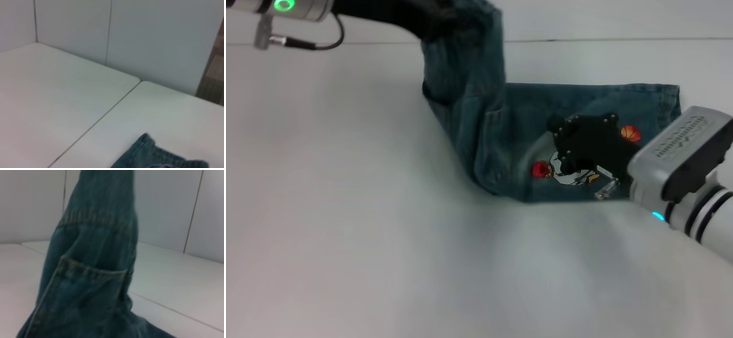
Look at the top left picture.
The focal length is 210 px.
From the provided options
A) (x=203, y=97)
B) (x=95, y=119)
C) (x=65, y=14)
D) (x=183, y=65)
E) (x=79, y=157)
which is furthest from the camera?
(x=203, y=97)

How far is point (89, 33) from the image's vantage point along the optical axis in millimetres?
929

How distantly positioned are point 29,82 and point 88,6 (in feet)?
1.28

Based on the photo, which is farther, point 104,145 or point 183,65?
point 183,65

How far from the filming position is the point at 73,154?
49.8 cm

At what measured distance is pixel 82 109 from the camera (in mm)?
647

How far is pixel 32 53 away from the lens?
970mm

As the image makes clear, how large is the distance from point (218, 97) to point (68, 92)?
6.618 feet

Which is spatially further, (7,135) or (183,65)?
(183,65)

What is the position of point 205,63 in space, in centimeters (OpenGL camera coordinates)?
(33.2, 7.6, -75.0)

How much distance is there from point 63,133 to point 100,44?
1.594 ft

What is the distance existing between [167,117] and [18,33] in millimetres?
758

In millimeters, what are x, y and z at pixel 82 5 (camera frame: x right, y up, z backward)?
(-111, 331, -888)

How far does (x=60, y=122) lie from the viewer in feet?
1.93

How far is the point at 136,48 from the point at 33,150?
543 millimetres

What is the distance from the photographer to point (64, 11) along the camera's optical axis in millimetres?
944

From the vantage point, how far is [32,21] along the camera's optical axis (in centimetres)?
102.9

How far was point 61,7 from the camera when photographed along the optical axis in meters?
0.94

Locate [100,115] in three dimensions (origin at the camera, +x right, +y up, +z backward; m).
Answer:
(-0.028, -0.090, -0.630)

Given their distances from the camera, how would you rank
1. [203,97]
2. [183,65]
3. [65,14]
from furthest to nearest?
[203,97] > [65,14] > [183,65]

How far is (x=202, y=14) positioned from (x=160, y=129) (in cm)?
39.4

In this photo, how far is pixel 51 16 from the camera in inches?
38.97

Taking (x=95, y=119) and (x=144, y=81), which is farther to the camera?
(x=144, y=81)
